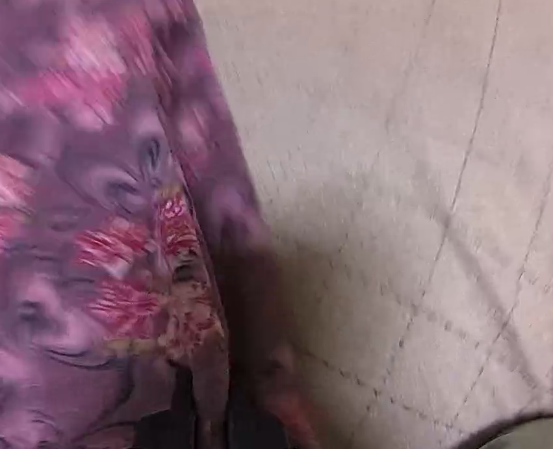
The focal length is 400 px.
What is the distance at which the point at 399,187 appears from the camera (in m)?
0.134

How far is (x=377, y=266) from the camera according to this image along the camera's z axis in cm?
13.0

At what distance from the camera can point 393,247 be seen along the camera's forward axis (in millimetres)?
130

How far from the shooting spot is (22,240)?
133mm

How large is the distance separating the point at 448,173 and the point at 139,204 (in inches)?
4.28

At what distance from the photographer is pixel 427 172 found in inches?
5.23

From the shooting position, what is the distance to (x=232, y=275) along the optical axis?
135mm

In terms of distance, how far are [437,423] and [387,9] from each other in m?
0.168

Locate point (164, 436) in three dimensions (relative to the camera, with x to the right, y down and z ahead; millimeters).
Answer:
(-23, 45, 74)

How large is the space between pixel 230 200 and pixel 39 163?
0.081m

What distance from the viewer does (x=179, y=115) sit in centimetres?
15.4

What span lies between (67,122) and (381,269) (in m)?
0.134

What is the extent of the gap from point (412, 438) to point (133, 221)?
0.124 meters

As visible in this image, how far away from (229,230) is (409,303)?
0.216 feet

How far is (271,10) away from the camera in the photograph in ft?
0.598

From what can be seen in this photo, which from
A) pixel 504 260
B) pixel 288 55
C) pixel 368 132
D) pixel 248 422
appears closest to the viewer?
pixel 248 422

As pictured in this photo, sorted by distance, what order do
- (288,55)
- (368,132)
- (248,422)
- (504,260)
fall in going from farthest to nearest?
(288,55)
(368,132)
(504,260)
(248,422)

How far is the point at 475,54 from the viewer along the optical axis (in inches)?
5.46

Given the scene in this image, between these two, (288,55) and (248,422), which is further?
(288,55)

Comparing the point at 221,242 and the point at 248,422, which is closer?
the point at 248,422

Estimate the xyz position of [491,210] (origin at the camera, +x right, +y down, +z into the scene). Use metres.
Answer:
(0.075, -0.007, 0.124)

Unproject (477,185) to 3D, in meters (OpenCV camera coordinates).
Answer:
(0.070, -0.015, 0.127)
